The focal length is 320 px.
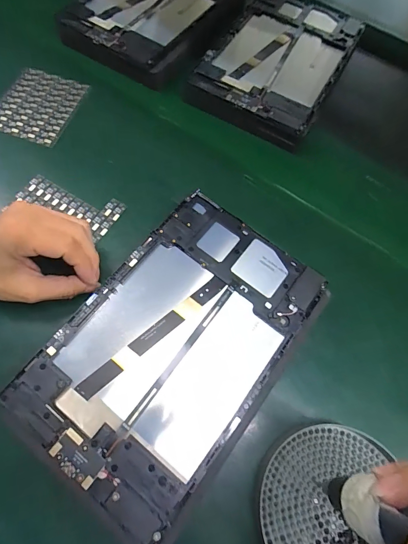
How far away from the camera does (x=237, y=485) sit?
241 millimetres

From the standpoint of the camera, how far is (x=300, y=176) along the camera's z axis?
362mm

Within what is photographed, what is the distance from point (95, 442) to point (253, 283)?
17.2 centimetres

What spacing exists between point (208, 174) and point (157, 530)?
1.021 ft

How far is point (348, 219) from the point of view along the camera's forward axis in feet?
1.134

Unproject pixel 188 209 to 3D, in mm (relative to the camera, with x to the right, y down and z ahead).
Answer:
(-15, -58, 301)

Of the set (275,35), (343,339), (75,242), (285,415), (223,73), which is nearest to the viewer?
(75,242)

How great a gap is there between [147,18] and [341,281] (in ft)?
1.317

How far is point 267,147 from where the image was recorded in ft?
1.214

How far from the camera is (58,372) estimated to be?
0.778 feet

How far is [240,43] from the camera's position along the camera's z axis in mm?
412

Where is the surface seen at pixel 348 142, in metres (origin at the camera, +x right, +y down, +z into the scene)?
(0.173, -0.156, 0.407)

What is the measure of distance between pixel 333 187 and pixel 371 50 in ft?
0.944

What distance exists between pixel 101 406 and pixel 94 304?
0.078 metres

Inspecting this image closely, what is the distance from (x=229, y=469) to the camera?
9.50 inches

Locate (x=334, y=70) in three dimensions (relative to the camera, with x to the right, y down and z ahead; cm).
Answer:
(15.7, -24.4, 40.7)

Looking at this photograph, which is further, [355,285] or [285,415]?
[355,285]

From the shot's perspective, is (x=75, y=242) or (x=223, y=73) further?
(x=223, y=73)

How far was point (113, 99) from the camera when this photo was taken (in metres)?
0.366

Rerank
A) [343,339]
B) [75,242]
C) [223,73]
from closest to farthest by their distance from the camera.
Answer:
[75,242], [343,339], [223,73]

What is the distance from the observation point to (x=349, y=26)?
1.449ft

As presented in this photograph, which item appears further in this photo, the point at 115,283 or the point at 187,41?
the point at 187,41

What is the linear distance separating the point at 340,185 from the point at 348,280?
11.4 cm
